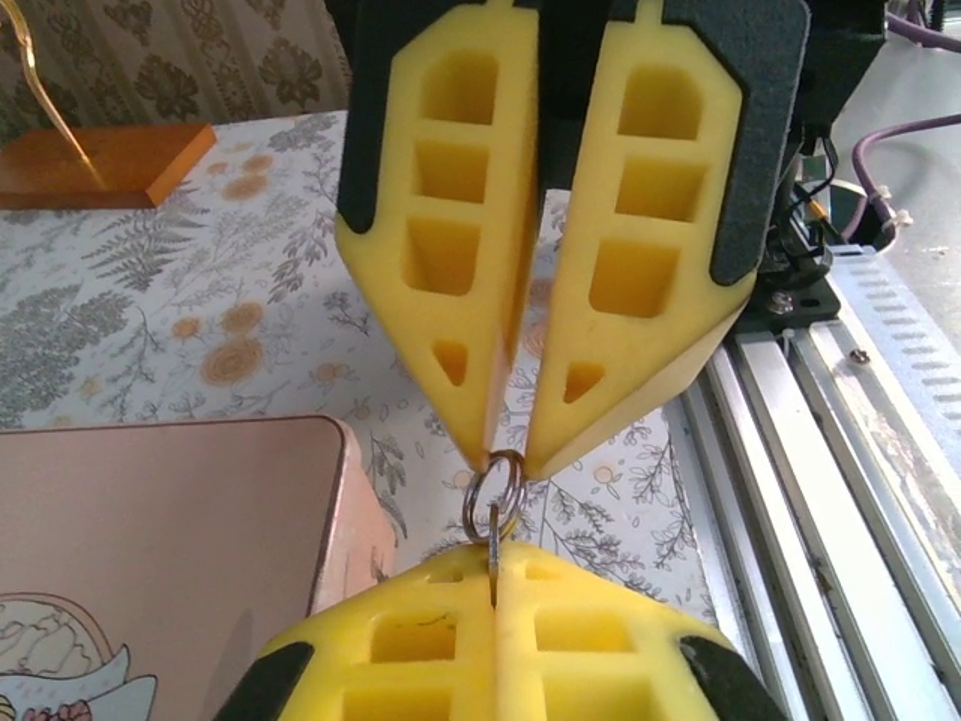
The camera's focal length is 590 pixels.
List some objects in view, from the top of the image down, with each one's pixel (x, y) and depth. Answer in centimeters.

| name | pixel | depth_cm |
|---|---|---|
| wooden stand | [126, 167] | 52.8 |
| pink box | [144, 570] | 18.5 |

